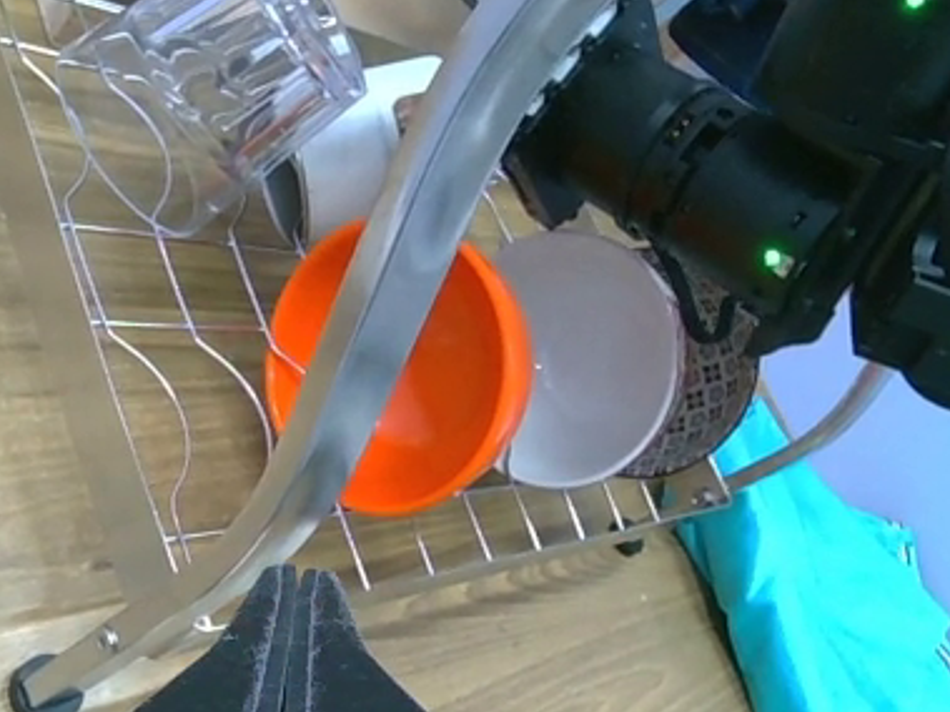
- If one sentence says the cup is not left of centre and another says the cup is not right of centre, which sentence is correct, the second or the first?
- the second
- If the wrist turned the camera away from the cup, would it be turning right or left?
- right
